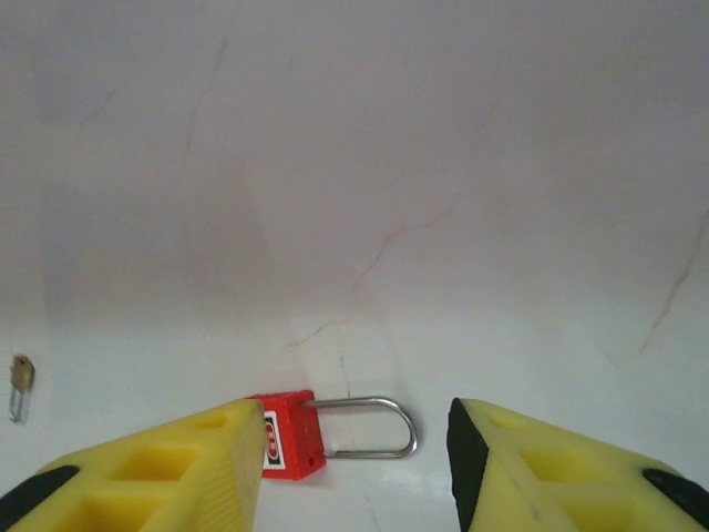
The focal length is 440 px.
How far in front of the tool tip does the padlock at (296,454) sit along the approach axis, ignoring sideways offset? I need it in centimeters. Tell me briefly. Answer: Approx. 7.2 centimeters.
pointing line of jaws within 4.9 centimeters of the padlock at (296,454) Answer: no
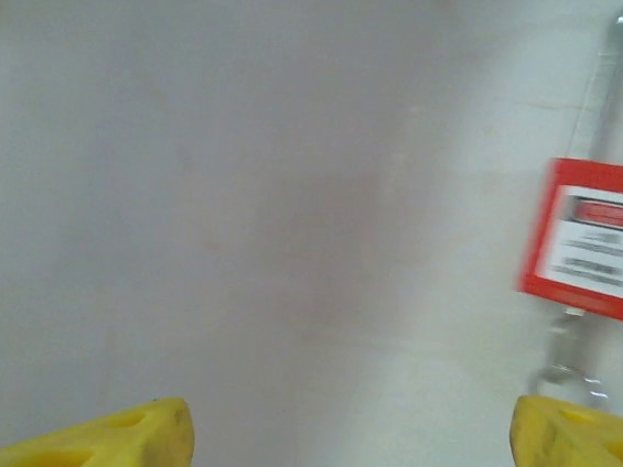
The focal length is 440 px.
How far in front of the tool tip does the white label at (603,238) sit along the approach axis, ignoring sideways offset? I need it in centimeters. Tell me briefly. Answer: Approx. 4.9 centimeters.
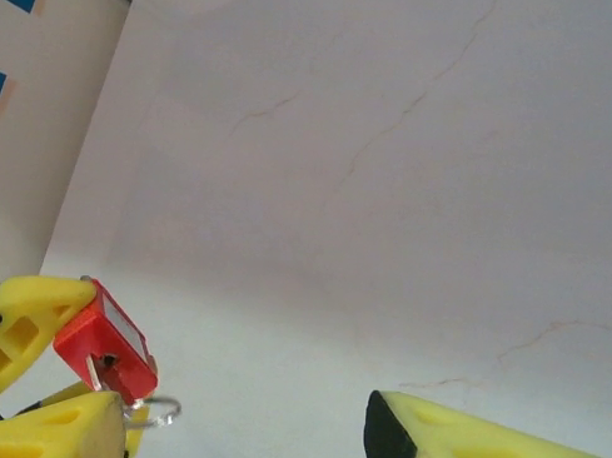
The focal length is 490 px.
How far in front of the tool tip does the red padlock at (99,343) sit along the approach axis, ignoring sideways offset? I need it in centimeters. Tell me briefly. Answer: Approx. 7.1 centimeters.
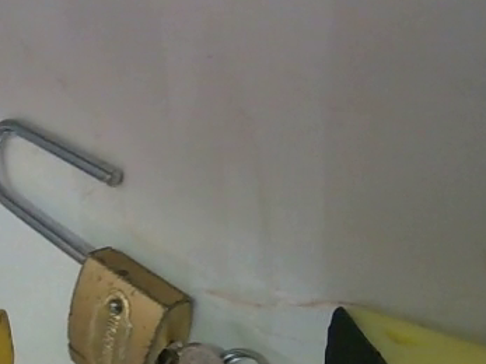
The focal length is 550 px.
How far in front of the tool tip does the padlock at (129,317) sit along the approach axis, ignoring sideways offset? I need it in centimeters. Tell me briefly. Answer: Approx. 1.9 centimeters.
